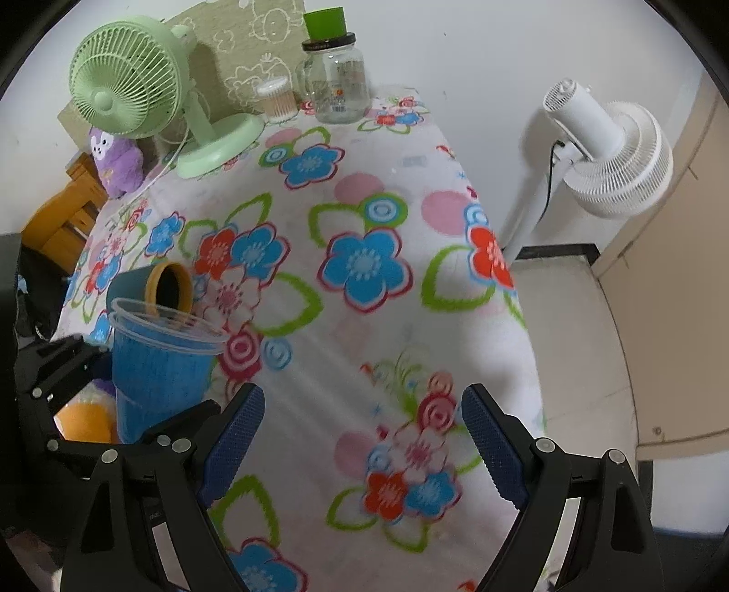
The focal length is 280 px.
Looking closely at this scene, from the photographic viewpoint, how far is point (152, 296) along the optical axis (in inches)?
7.78

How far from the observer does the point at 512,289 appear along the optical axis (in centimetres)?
21.8

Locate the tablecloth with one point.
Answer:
(365, 191)

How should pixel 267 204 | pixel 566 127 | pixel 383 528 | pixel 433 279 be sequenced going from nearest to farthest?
1. pixel 383 528
2. pixel 433 279
3. pixel 267 204
4. pixel 566 127

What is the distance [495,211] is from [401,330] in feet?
2.38

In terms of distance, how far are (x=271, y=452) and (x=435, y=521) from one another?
13.2 centimetres

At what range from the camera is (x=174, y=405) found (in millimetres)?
119

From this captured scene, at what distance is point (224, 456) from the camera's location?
0.07 meters

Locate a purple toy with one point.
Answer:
(116, 160)

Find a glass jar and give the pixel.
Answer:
(337, 82)

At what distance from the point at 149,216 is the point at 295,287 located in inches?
12.99

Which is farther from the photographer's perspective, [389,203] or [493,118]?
[493,118]

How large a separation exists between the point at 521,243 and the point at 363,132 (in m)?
0.53

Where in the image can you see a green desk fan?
(137, 78)

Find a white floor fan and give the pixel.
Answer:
(611,150)

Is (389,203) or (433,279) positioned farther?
(389,203)

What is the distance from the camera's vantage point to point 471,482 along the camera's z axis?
161 millimetres

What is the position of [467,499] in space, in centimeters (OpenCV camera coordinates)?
(7.5, 13.4, 15.7)

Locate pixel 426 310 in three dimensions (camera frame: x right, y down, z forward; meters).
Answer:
(0.051, -0.001, 0.219)

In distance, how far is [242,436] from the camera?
90 millimetres

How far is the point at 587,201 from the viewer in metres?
0.38

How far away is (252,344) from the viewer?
0.23 metres
